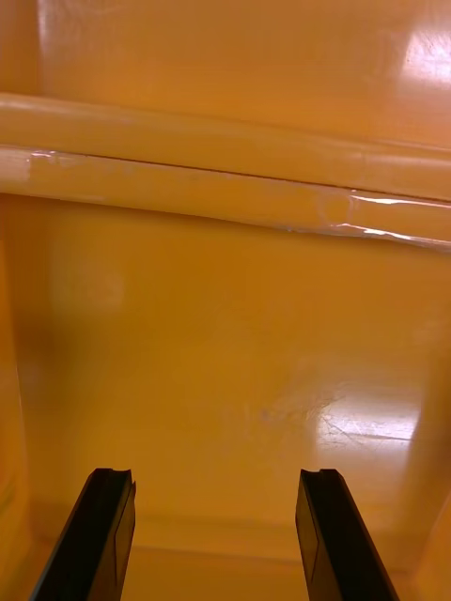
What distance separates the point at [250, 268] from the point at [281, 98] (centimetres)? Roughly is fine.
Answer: 8
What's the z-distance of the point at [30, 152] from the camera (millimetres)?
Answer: 118
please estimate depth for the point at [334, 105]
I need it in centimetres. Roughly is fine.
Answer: 17
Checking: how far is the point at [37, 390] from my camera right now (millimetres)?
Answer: 230
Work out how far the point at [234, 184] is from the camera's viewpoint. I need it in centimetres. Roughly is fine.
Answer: 12
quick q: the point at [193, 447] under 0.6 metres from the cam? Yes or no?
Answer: yes
